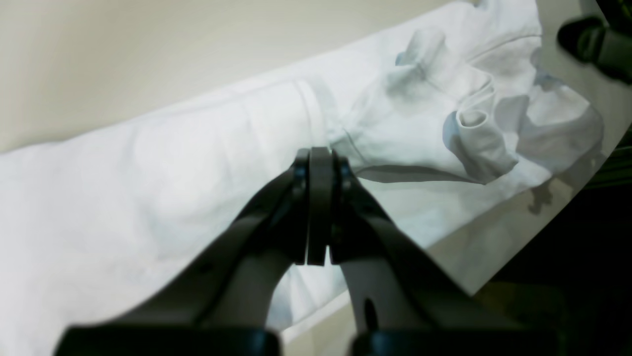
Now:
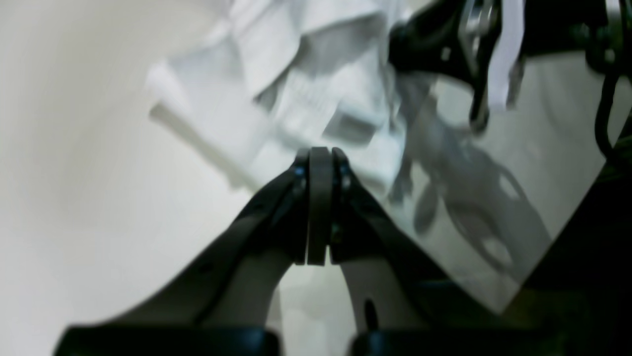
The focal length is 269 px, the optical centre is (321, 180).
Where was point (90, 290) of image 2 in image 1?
[76, 199]
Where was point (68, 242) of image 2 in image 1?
[56, 147]
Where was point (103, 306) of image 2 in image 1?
[89, 217]
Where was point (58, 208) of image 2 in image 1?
[48, 111]
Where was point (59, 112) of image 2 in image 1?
[58, 14]
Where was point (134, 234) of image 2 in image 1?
[126, 149]
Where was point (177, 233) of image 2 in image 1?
[173, 155]
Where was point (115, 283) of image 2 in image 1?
[103, 195]
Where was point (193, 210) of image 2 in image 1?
[191, 134]
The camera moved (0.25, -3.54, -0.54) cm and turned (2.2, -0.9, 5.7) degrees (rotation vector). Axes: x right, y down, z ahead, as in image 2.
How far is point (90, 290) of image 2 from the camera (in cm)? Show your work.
Match in image 1: (76, 199)
Lens distortion: small
Without the rotation = (76, 199) rotated by (-2.2, 0.9, -5.7) degrees = (86, 233)
Shift in y = 233 - 290 = -57 px
Pixels from centre = 233 - 180 = 53 px
Depth = (focal length × move down - pixels from centre × move ahead) / shift = (269 × (-3.54) - 53 × (-0.54)) / (-57) = (-952.26 - (-28.62)) / (-57) = -923.64 / (-57) = 16.2 cm
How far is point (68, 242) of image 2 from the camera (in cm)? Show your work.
Match in image 1: (56, 147)
Lens distortion: small
Without the rotation = (56, 147) rotated by (-2.2, 0.9, -5.7) degrees = (63, 184)
Shift in y = 184 - 242 = -58 px
Pixels from centre = 184 - 180 = 4 px
Depth = (focal length × move down - pixels from centre × move ahead) / shift = (269 × (-3.54) - 4 × (-0.54)) / (-58) = (-952.26 - (-2.16)) / (-58) = -950.1 / (-58) = 16.4 cm
